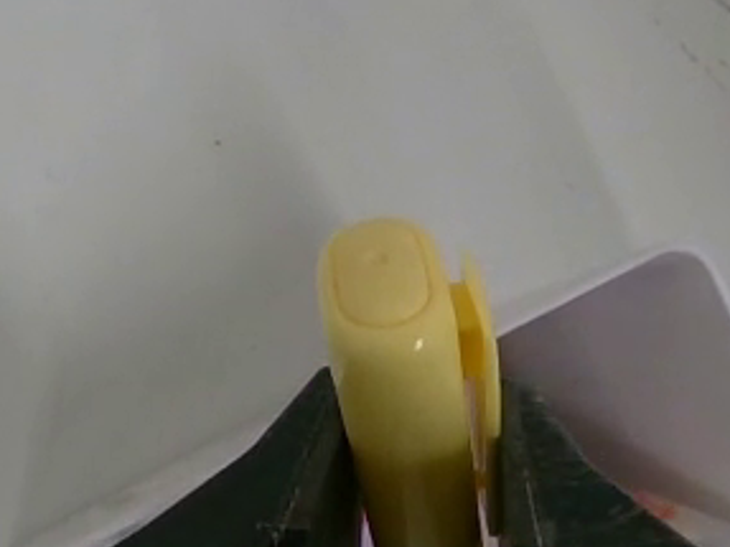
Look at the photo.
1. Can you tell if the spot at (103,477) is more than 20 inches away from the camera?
No.
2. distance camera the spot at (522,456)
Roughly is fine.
11 centimeters.
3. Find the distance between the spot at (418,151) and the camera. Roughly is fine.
33 centimeters.
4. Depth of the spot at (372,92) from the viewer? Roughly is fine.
33 centimeters.
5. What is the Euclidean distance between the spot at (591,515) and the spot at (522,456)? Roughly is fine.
2 centimeters.
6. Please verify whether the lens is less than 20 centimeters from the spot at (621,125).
No.
